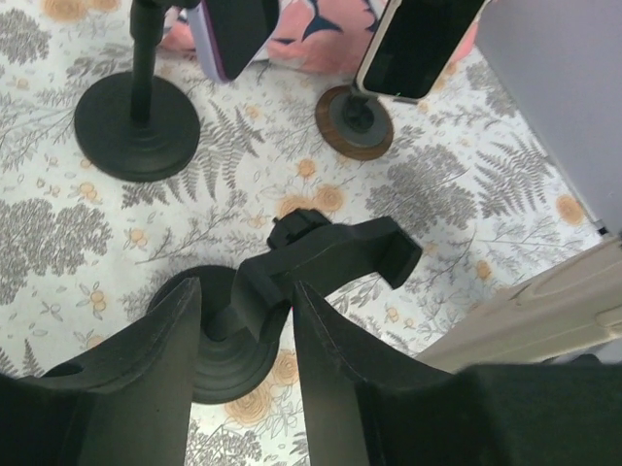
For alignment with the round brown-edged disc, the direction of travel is right.
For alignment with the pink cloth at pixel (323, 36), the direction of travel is right.
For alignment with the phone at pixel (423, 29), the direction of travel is right.
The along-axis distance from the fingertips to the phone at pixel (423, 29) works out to 279 millimeters.
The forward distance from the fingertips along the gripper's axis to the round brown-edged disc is 276 millimeters.
